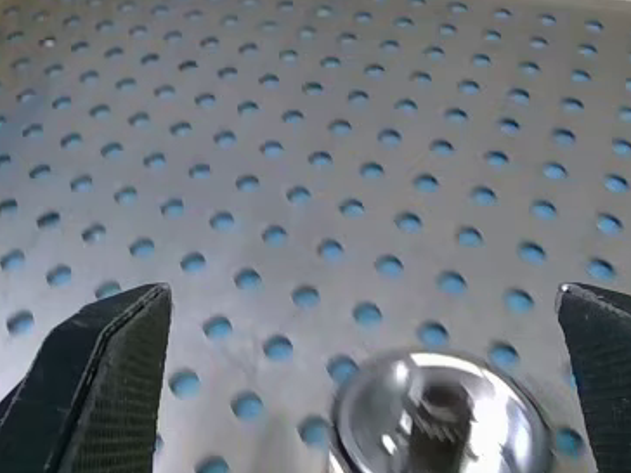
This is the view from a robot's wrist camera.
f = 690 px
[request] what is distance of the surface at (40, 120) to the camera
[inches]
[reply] 8.5
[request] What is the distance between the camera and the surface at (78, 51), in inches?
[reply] 9.6
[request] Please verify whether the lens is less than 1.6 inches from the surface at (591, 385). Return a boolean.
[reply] false
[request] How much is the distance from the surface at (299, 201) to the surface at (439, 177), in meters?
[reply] 0.039
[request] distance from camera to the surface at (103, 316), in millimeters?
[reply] 83
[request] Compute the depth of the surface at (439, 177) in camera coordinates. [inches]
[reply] 7.4
